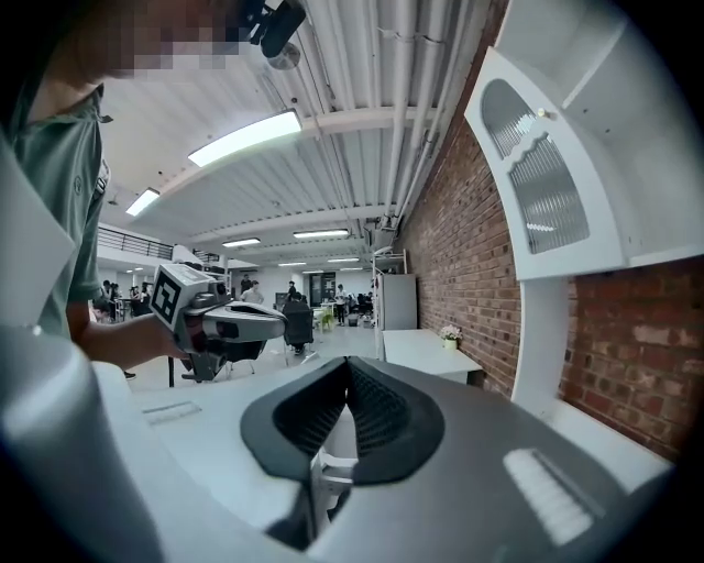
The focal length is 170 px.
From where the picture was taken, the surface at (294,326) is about 2.66 meters away.
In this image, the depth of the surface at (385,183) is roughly 2.37 meters.
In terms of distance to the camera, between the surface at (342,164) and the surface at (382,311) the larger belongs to the surface at (382,311).
